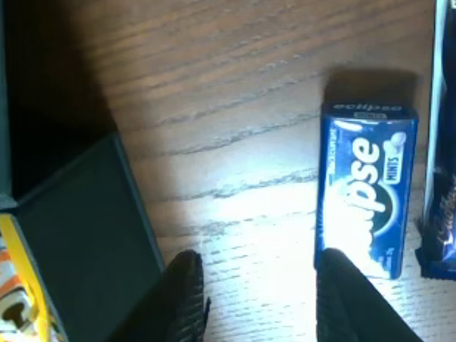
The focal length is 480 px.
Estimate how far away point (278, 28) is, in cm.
20.8
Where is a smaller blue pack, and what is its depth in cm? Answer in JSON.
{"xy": [368, 130], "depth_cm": 19.2}
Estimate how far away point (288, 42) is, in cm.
20.9
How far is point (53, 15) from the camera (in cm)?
22.2
